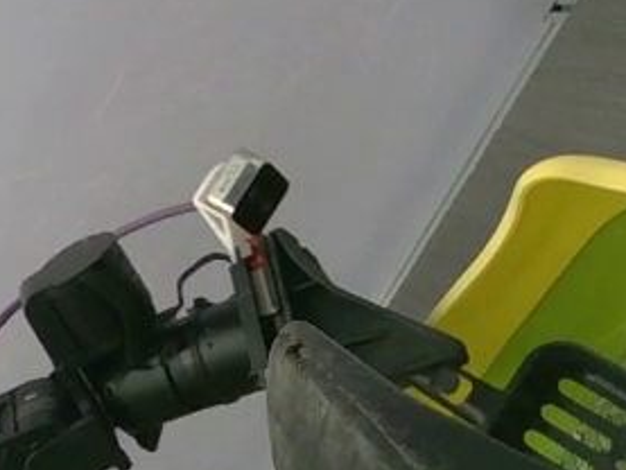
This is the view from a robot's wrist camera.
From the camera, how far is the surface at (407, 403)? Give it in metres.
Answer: Approx. 0.110 metres
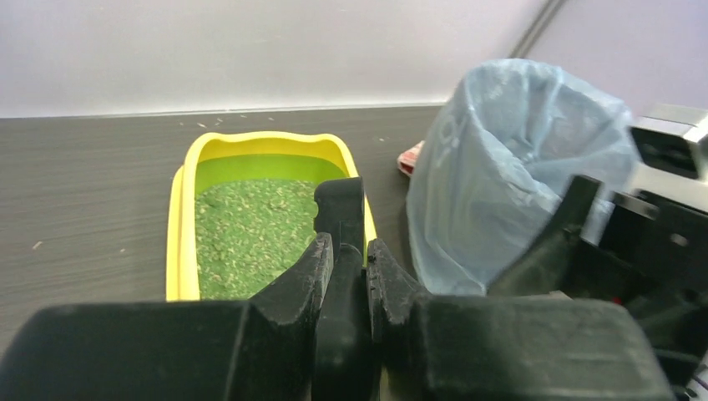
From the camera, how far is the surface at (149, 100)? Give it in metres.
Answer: Approx. 0.675 metres
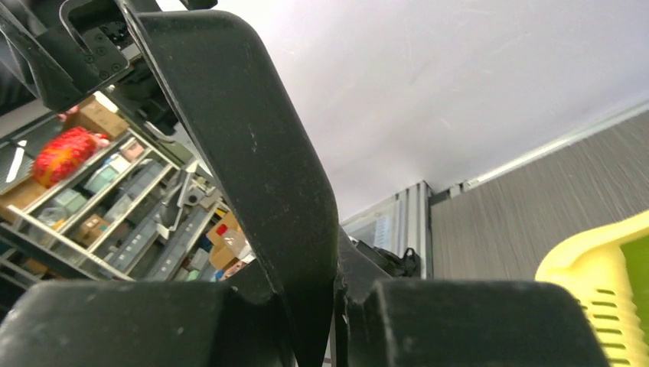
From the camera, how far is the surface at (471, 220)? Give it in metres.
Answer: Approx. 0.585 metres
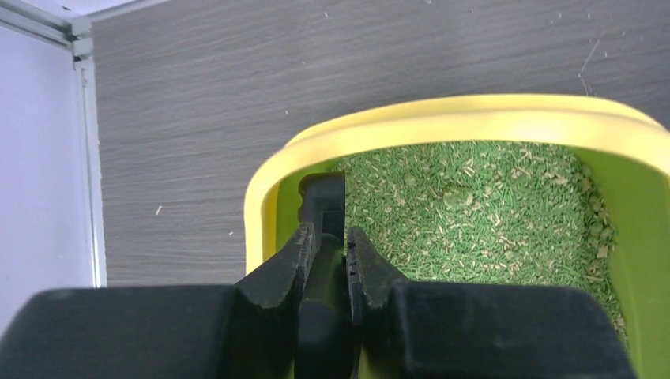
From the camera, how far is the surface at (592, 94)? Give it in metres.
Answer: Approx. 0.277 metres
